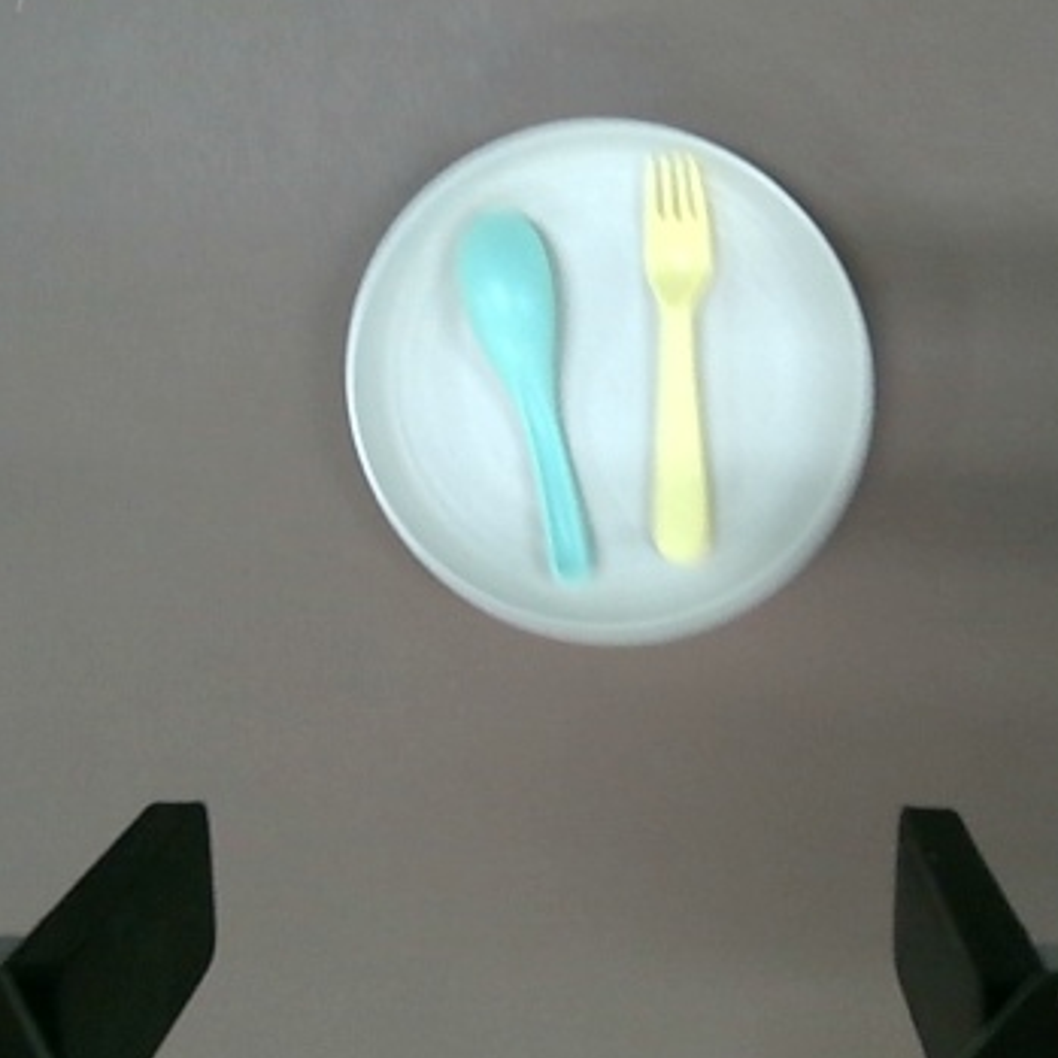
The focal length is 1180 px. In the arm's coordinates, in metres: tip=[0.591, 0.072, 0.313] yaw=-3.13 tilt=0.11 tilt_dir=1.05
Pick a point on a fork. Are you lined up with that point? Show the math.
Fork: at (674, 186)
Where the gripper would land: (643, 458)
Error right in the image: about 0.014 m
Error up in the image: about 0.106 m
Image right, in the arm's axes = (cos(yaw), sin(yaw)) = (cos(-3.13), sin(-3.13)) = (-1.000, -0.012)
Image up, in the arm's axes = (-sin(yaw), cos(yaw)) = (0.012, -1.000)
Move = error right * image right + error up * image up = 0.014 * (-1.000, -0.012) + 0.106 * (0.012, -1.000) = (-0.013, -0.106) m
Goal = tip + move = (0.591, 0.072) + (-0.013, -0.106) = (0.578, -0.034) m
Distance to move = sqrt((-0.013)^2 + (-0.106)^2) = 0.107 m
Lined up (within 0.02 m)? 0.107 >= 0.02, so no
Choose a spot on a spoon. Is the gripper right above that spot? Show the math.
Spoon: at (501, 259)
Where the gripper would land: (643, 458)
Error right in the image: about -0.051 m
Error up in the image: about 0.081 m
Image right, in the arm's axes = (cos(yaw), sin(yaw)) = (cos(-3.13), sin(-3.13)) = (-1.000, -0.012)
Image up, in the arm's axes = (-sin(yaw), cos(yaw)) = (0.012, -1.000)
Move = error right * image right + error up * image up = -0.051 * (-1.000, -0.012) + 0.081 * (0.012, -1.000) = (0.052, -0.080) m
Goal = tip + move = (0.591, 0.072) + (0.052, -0.080) = (0.643, -0.008) m
Distance to move = sqrt(0.052^2 + (-0.080)^2) = 0.095 m
Lined up (within 0.02 m)? 0.095 >= 0.02, so no
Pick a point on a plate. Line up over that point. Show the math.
Plate: at (783, 334)
Where the gripper would land: (643, 458)
Error right in the image: about 0.055 m
Error up in the image: about 0.048 m
Image right, in the arm's axes = (cos(yaw), sin(yaw)) = (cos(-3.13), sin(-3.13)) = (-1.000, -0.012)
Image up, in the arm's axes = (-sin(yaw), cos(yaw)) = (0.012, -1.000)
Move = error right * image right + error up * image up = 0.055 * (-1.000, -0.012) + 0.048 * (0.012, -1.000) = (-0.054, -0.049) m
Goal = tip + move = (0.591, 0.072) + (-0.054, -0.049) = (0.537, 0.023) m
Distance to move = sqrt((-0.054)^2 + (-0.049)^2) = 0.073 m
Lined up before moving (within 0.02 m)? 0.073 >= 0.02, so no
